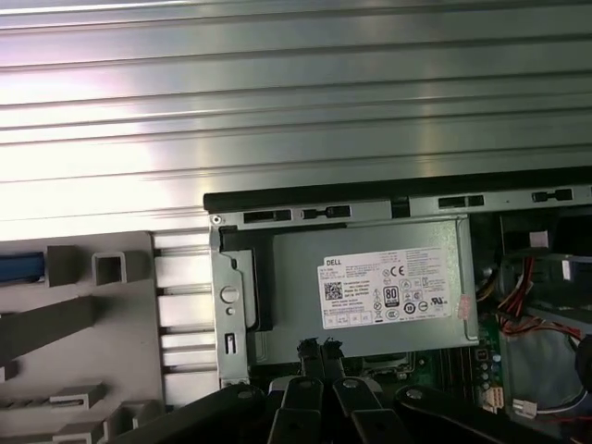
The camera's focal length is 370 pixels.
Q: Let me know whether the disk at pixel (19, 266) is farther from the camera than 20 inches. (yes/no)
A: no
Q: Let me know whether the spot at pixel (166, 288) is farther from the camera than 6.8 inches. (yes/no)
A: yes
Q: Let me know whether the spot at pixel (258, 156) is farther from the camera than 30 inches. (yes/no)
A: no
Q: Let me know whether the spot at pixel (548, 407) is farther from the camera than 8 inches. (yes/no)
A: yes
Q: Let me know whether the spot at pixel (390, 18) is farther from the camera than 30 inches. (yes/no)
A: no
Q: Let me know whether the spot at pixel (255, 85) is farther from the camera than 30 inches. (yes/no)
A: no
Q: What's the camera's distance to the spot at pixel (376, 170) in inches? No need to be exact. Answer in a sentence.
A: From the lens, the spot at pixel (376, 170) is about 15 inches away.
